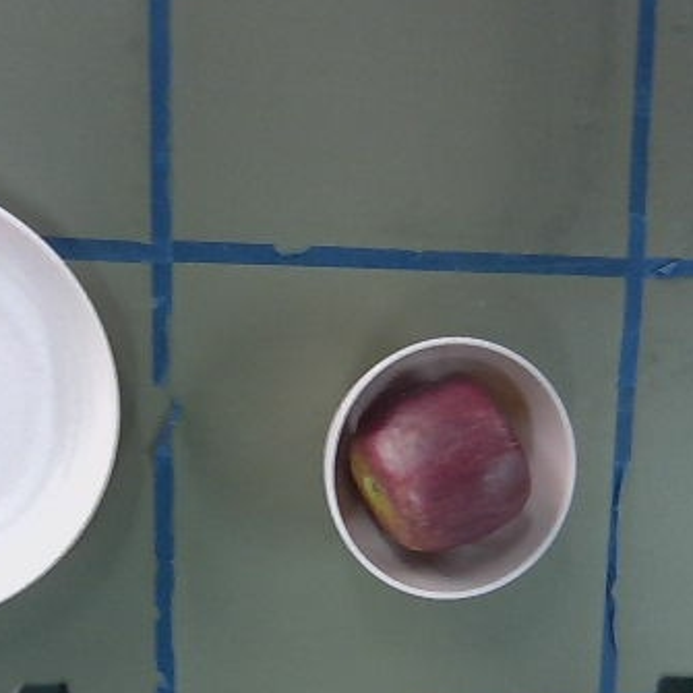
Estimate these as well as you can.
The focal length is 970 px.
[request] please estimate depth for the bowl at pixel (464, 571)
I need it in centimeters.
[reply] It's 46.0 cm away.
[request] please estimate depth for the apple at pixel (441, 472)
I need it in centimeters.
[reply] It's 42.9 cm away.
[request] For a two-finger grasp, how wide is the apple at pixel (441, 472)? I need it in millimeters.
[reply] Just about 73 mm.
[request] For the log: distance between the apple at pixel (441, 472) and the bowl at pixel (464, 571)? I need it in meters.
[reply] My estimate is 0.059 m.
